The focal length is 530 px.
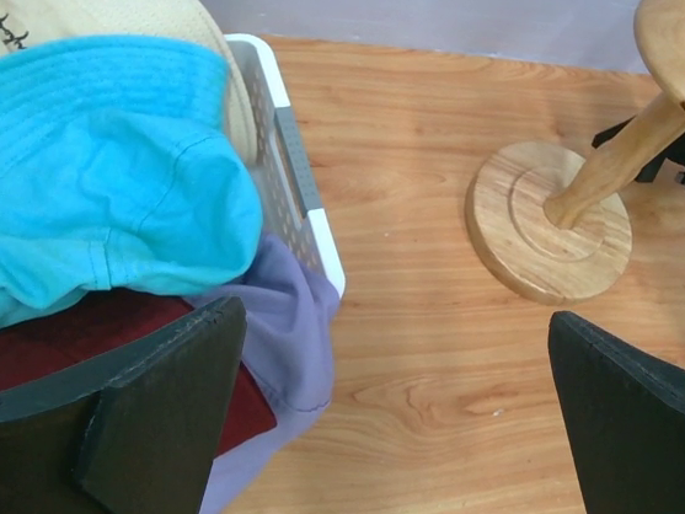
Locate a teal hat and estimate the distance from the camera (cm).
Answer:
(53, 186), 33.2 cm

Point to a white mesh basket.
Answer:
(290,172)

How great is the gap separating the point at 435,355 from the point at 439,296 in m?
0.048

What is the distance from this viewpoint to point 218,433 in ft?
0.445

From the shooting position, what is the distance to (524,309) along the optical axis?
0.428m

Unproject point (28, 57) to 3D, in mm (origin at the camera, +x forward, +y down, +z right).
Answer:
(326, -117, -182)

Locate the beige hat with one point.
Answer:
[27,1]

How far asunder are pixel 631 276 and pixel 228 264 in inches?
14.41

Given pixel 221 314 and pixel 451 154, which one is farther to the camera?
pixel 451 154

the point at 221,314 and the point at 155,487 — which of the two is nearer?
the point at 155,487

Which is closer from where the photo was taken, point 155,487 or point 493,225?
point 155,487

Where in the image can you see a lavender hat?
(290, 308)

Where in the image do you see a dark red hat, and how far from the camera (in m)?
(53,349), 0.258 m

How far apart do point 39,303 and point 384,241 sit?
0.251 meters

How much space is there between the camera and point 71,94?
33.9cm

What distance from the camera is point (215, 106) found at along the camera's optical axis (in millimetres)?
350

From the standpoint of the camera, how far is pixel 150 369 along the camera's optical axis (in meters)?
0.099

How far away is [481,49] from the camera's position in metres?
0.526

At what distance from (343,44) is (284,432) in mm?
368

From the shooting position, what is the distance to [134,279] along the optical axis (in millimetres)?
253

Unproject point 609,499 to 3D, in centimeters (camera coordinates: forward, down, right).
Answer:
(10.0, 4.8, 5.3)

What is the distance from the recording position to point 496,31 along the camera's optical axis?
503 mm
